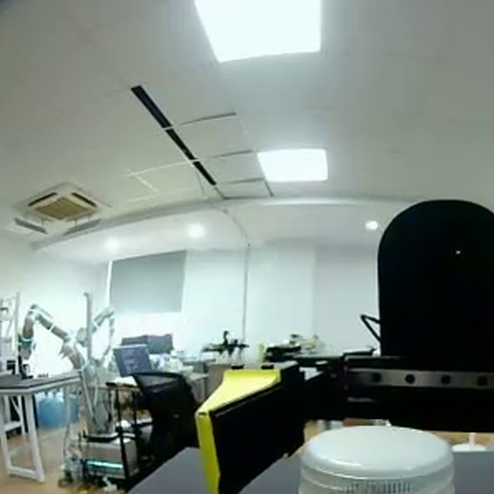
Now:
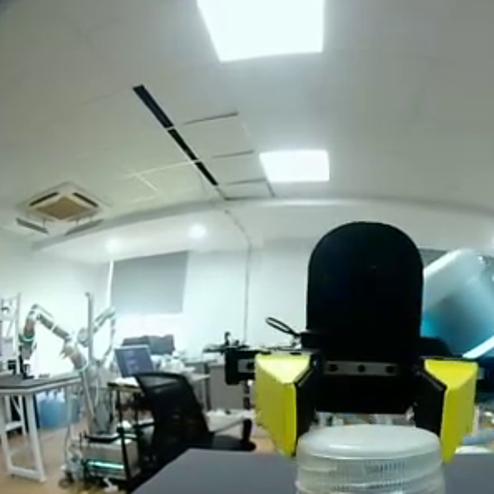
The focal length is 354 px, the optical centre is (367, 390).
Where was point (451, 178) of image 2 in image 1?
[449, 177]
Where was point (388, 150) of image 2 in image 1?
[386, 149]
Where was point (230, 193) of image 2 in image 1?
[228, 193]
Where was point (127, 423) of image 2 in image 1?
[126, 422]
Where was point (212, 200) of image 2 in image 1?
[210, 199]
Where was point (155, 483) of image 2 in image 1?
[152, 481]
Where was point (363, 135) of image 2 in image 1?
[361, 134]
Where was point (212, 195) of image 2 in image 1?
[210, 194]
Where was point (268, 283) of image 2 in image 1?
[267, 282]
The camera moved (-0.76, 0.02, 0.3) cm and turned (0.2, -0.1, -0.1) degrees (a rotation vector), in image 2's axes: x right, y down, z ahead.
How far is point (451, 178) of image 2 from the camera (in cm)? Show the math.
Same point in image 1: (449, 177)
Lens distortion: too large to triangulate
Depth: about 259.4 cm
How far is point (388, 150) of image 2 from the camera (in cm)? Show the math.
Same point in image 1: (386, 149)
Lens distortion: too large to triangulate
Depth: about 220.6 cm
